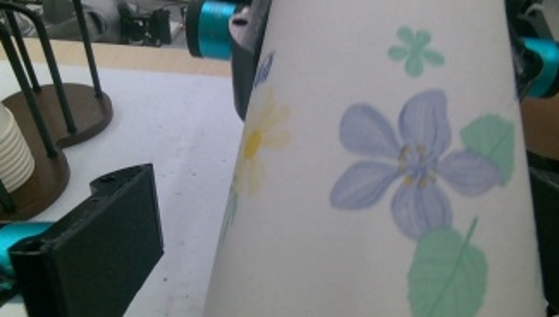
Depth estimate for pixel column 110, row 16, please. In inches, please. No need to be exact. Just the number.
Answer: 68
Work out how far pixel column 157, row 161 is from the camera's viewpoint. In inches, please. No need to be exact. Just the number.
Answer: 14
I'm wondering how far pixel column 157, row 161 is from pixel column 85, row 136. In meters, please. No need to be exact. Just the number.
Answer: 0.08
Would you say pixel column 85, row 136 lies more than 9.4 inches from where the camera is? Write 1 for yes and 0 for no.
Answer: 1
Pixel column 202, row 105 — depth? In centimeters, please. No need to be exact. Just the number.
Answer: 44
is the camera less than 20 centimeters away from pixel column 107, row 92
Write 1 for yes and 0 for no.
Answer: 0
